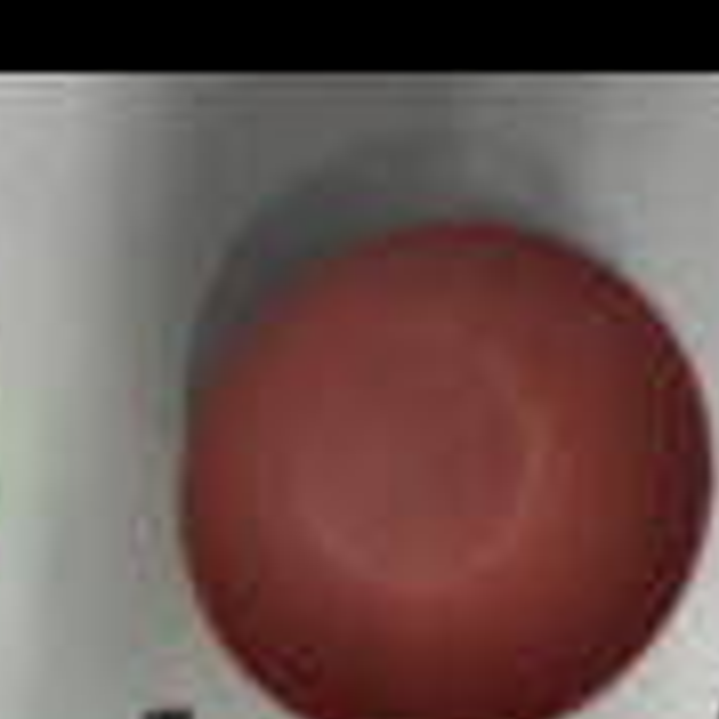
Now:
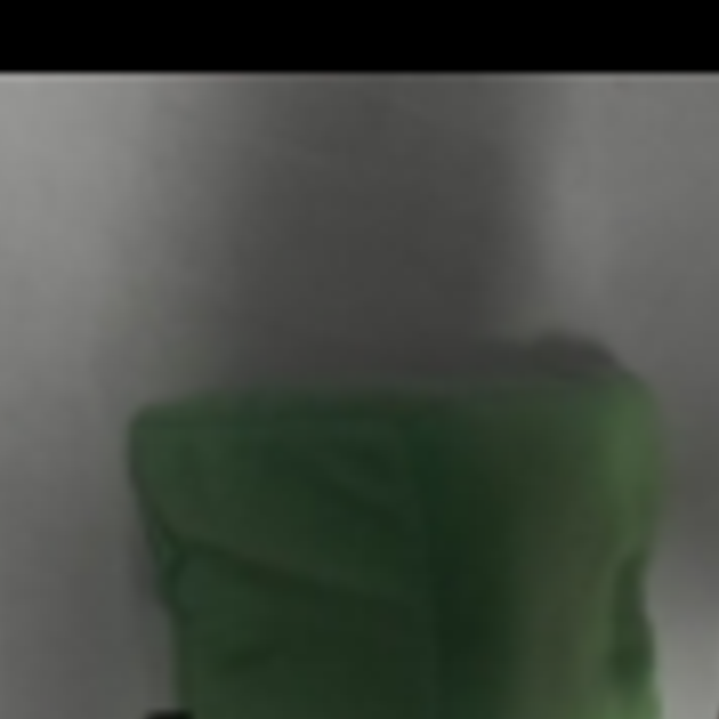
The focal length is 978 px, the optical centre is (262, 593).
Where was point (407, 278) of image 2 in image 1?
out of view
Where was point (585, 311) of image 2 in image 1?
out of view
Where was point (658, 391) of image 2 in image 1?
out of view
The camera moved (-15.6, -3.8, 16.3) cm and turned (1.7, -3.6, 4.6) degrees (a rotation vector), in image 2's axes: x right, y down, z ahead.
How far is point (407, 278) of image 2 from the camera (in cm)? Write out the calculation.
Match in image 1: out of view, so can't triangulate
Estimated depth ~ 18.4 cm
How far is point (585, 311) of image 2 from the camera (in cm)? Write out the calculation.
Match in image 1: out of view, so can't triangulate
Estimated depth ~ 18.6 cm
